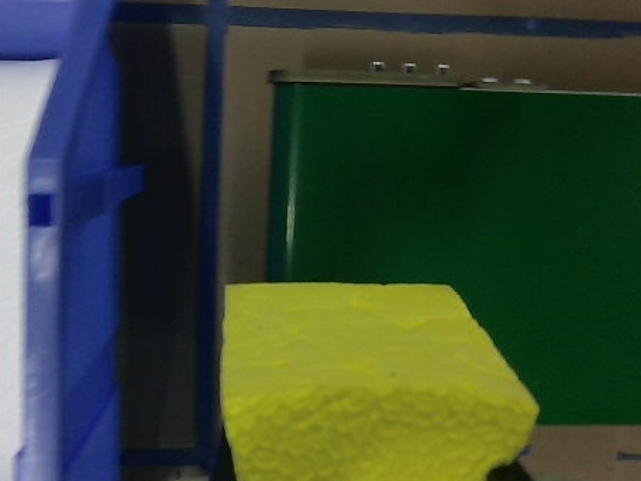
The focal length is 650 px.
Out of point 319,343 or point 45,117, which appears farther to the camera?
point 45,117

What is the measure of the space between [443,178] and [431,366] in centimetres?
16.3

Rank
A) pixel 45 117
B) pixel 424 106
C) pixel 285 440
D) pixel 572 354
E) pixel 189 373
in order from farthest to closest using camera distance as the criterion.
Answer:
pixel 189 373, pixel 572 354, pixel 424 106, pixel 45 117, pixel 285 440

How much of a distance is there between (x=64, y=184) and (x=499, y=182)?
0.579ft

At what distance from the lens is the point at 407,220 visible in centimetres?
28.3

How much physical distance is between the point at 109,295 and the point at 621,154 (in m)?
0.242

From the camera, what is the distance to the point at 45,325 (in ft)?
0.709

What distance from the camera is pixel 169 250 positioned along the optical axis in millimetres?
348

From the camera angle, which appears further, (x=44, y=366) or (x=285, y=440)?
(x=44, y=366)

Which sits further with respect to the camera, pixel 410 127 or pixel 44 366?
pixel 410 127

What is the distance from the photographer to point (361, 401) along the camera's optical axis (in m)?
0.120

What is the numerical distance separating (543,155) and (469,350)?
170 mm

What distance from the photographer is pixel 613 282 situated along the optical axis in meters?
0.293

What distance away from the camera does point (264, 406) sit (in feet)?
0.390

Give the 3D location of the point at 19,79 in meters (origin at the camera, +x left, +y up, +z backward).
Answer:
(0.140, 0.075, -0.297)

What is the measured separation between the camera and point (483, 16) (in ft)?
1.106

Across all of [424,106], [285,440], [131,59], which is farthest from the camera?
[131,59]

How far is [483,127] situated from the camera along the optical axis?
0.910 ft

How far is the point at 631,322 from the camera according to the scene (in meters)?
0.296

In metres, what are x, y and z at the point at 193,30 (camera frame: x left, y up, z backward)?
(0.065, 0.108, -0.330)

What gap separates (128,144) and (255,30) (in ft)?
0.291

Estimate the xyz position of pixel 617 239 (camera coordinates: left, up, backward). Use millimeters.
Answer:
(-130, 1, -290)

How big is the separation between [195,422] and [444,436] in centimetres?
26.8
